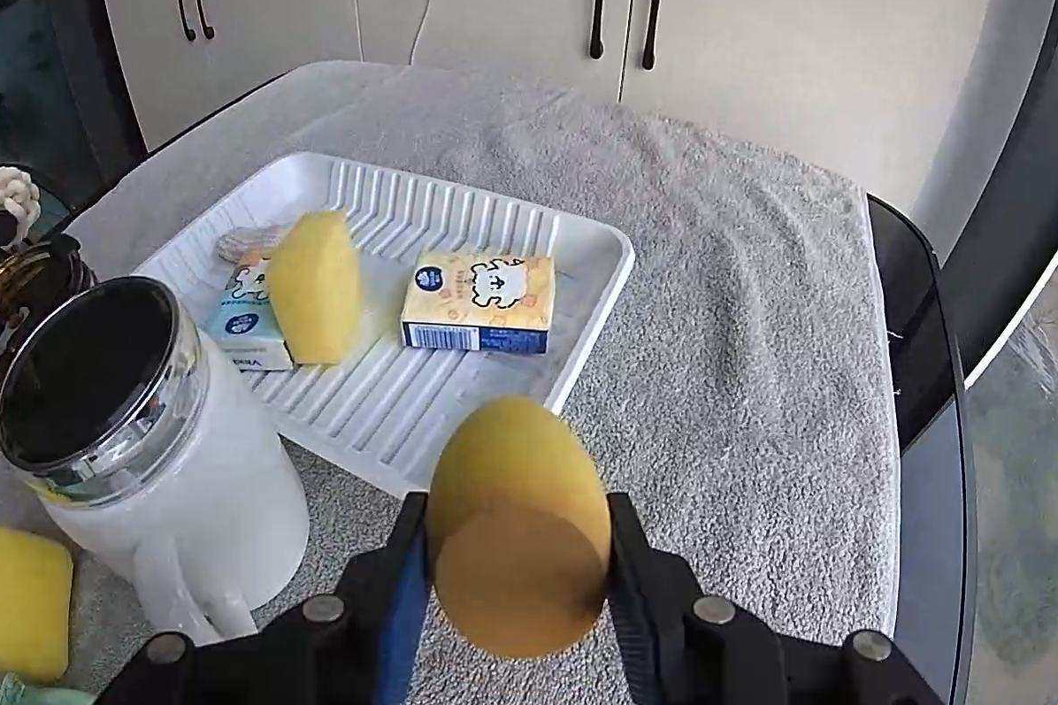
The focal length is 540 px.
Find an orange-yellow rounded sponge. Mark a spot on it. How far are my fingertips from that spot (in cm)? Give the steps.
Where the fingertips would meet: at (520, 520), depth ≈ 12.9 cm
Orange-yellow rounded sponge: at (515, 513), depth ≈ 9.4 cm
Ahead = object depth - fingertip depth = 9.4 - 12.9 = -3.5 cm
Right of the fingertips ≈ -0.1 cm
Down from the fingertips ≈ -1.1 cm
Distance = √(ahead² + right² + down²) = √((-3.5)² + (-0.1)² + (-1.1)²) = 3.7 cm
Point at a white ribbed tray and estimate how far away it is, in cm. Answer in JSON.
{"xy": [378, 413], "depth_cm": 25.7}
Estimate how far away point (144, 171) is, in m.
0.43
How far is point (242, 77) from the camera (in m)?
0.78
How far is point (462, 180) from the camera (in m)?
0.39
